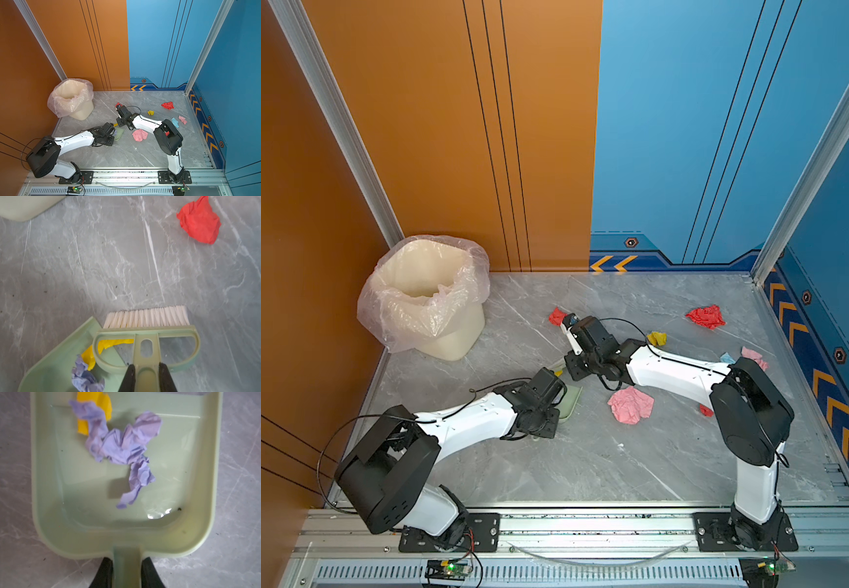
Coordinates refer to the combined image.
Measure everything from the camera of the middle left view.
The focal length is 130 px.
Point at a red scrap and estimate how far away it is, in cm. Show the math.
Position in the image: (200, 219)
Opposite edges: (191, 202), (210, 244)
Size in the image = √((210 - 191)² + (244 - 202)²) = 46 px
True size ≈ 6.7 cm
Distance from the camera = focal length × true size / size in the image = 130 × 6.7 / 46 = 18.9 cm
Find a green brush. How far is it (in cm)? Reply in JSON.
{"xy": [147, 333], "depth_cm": 12.2}
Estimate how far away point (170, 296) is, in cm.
18.2
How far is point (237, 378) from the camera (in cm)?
15.3
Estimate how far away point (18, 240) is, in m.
0.23
